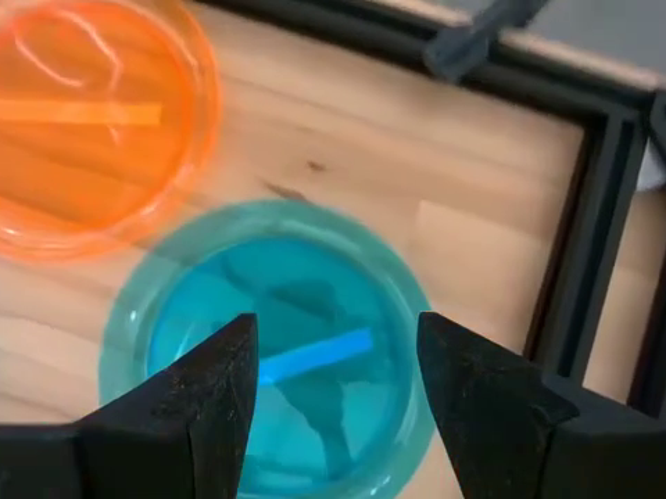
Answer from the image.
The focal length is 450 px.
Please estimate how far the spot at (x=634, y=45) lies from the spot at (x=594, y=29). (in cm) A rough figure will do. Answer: 2 cm
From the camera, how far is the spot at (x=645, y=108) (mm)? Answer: 233 mm
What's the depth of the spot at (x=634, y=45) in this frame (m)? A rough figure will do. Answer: 0.25 m
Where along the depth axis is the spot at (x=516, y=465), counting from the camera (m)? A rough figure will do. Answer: 0.07 m
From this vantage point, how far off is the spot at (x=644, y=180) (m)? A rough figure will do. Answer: 0.23 m
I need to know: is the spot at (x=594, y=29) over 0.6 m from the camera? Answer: no
